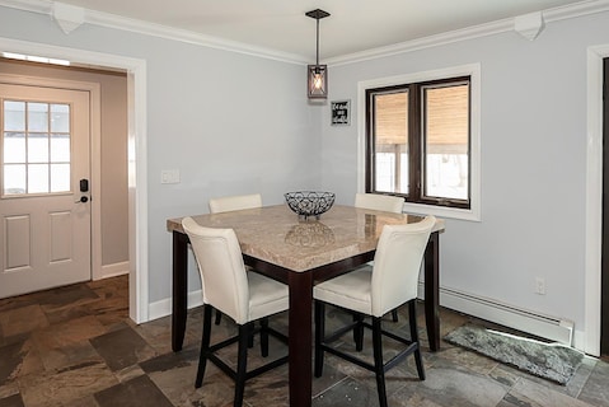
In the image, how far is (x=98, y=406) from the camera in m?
2.31

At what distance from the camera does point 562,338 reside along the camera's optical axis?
283 cm

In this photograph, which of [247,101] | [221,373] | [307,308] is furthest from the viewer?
[247,101]

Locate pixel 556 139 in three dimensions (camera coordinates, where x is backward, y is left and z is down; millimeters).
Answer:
(-2766, -1749, -448)

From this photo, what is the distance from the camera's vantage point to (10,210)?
3947mm

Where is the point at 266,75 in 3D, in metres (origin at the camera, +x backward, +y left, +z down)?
(-3.99, 0.37, -1.25)

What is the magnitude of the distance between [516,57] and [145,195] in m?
3.01

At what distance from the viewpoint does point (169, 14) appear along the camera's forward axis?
116 inches

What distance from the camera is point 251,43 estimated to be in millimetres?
3718

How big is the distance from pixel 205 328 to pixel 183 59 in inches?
86.8

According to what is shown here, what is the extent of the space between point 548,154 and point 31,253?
180 inches

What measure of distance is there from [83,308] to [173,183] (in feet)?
4.44

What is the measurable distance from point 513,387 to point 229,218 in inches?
79.4

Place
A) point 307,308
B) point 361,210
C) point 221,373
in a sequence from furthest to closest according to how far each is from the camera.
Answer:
1. point 361,210
2. point 221,373
3. point 307,308

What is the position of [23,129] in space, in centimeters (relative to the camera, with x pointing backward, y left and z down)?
(-394, 261, -70)

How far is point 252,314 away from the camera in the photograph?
7.05 feet

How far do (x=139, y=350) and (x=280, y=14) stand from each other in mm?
2522

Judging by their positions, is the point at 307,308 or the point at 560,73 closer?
the point at 307,308

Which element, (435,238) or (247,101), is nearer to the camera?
(435,238)

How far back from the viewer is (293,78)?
166 inches

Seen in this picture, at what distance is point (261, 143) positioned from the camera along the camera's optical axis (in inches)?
158

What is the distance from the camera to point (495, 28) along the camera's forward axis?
297 centimetres

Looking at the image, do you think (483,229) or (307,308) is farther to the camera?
(483,229)
